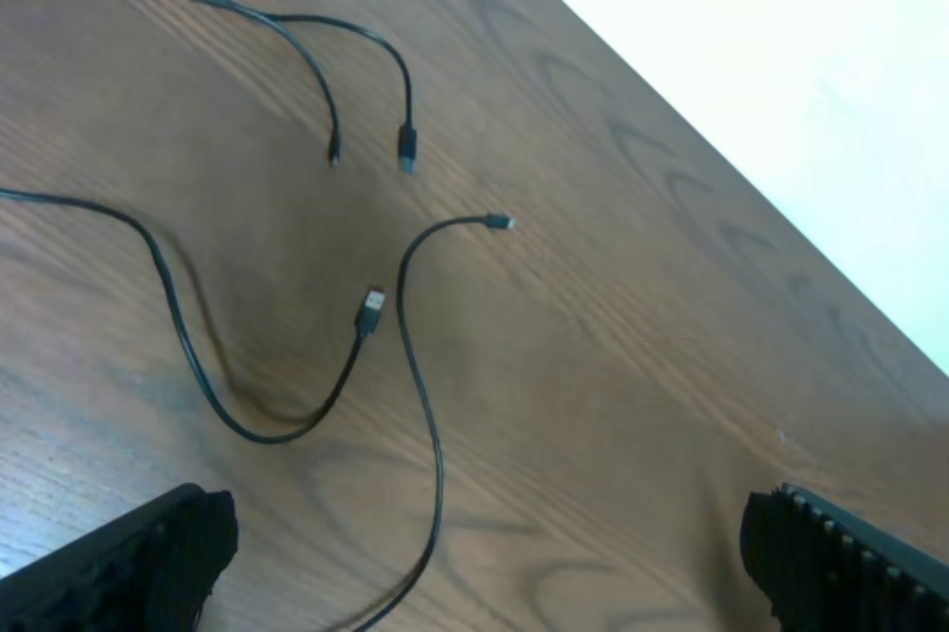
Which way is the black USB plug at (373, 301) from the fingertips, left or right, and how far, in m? left: 0.090 metres
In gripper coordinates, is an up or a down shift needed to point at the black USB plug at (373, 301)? down
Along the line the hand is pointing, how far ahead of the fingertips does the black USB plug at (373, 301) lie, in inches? 12.7 inches
